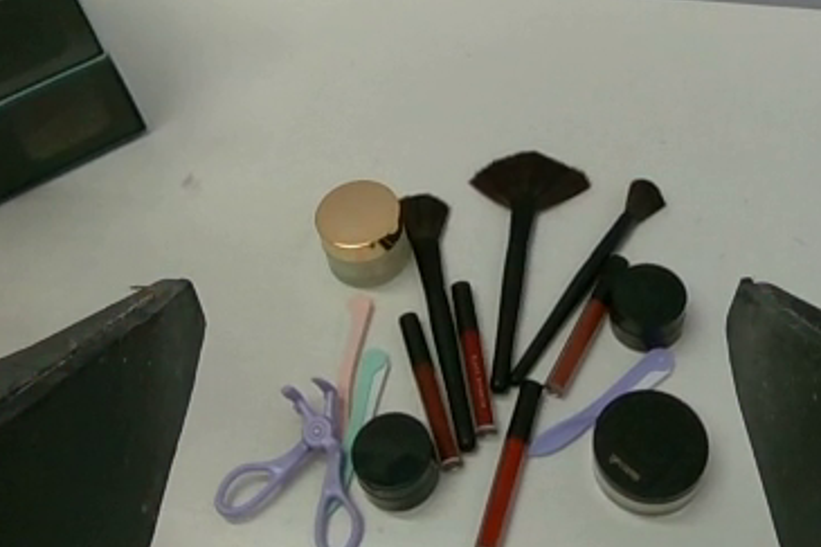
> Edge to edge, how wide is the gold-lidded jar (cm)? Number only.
5.3
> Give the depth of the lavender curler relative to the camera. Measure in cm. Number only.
50.3
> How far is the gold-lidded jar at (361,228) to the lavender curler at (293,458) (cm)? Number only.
14.5
